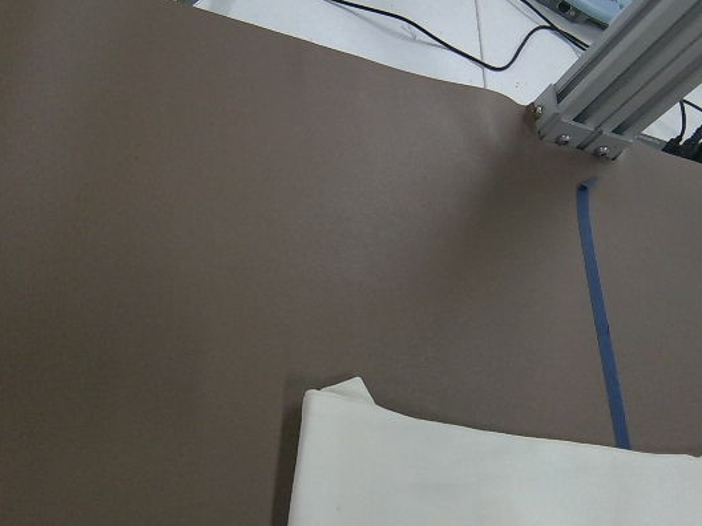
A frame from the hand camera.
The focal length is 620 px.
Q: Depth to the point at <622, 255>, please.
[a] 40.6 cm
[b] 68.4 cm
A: [a] 40.6 cm
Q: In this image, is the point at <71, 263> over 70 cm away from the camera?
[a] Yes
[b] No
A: [b] No
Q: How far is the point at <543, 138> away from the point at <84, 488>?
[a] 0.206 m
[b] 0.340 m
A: [b] 0.340 m
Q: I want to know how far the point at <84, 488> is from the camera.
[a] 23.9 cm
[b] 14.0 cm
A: [a] 23.9 cm
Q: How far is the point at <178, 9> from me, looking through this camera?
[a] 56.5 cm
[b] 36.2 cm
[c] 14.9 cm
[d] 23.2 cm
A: [b] 36.2 cm
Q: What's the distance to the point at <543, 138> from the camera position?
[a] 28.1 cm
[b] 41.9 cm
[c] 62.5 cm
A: [b] 41.9 cm
